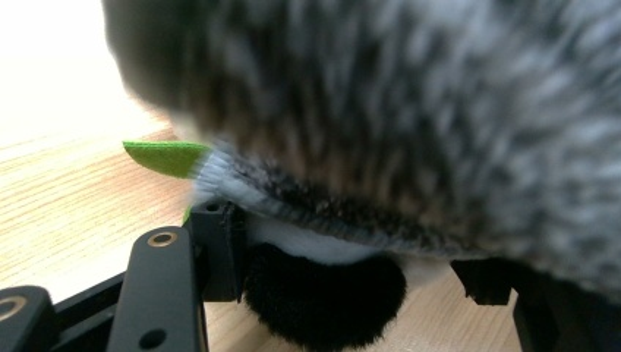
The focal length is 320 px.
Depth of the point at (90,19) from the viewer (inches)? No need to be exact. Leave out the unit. 7
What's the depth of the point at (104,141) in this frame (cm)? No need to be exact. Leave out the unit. 15
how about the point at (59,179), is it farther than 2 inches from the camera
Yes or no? Yes.
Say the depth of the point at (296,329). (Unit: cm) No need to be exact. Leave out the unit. 8
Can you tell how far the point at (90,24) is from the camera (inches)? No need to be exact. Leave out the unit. 7
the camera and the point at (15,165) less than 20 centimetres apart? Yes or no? Yes.
